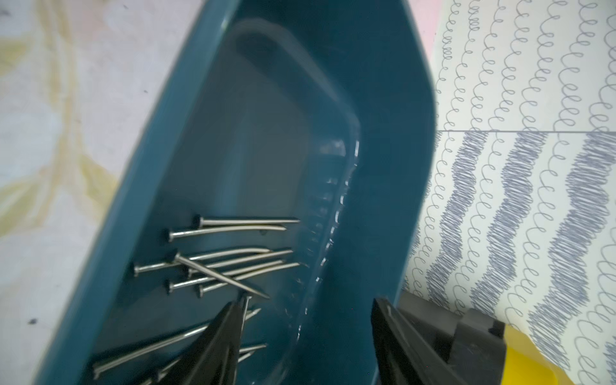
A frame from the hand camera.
Prompt: Give the 3D distance separating the point at (110, 149) and the point at (349, 63).
Response: Approximately 13.1 cm

Prompt: Please tell me whether the storage box seen at (383, 133) or the point at (499, 34) is farther from the camera.
Response: The point at (499, 34)

Prompt: distance from camera to the point at (349, 63)?
Response: Approximately 13.6 cm

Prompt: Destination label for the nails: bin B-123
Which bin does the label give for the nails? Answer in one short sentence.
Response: The nails should go in bin B-123.

Prompt: which one closer to camera, the point at (344, 71) or the point at (90, 120)?
Response: The point at (90, 120)

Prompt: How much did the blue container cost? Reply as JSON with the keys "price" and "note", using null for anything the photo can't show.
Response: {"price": null, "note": "The photo can't show what the container cost."}

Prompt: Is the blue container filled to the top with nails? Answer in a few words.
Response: No, it is mostly empty.

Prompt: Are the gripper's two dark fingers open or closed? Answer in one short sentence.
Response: The gripper is open.

